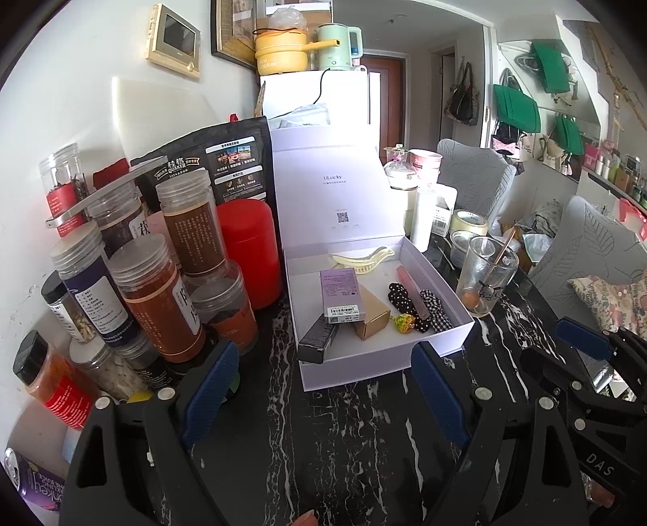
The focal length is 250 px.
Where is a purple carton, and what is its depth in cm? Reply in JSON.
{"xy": [342, 293], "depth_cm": 32.3}
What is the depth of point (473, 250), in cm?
30.2
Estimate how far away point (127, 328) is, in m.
0.18
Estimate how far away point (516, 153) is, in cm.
134.1
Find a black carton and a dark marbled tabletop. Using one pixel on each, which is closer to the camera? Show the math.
Black carton: at (319, 340), depth ≈ 24.9 cm
Dark marbled tabletop: at (344, 436), depth ≈ 22.6 cm
Depths: 22.6 < 24.9
Closer to the camera: dark marbled tabletop
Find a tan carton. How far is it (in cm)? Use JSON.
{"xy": [373, 319], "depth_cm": 30.7}
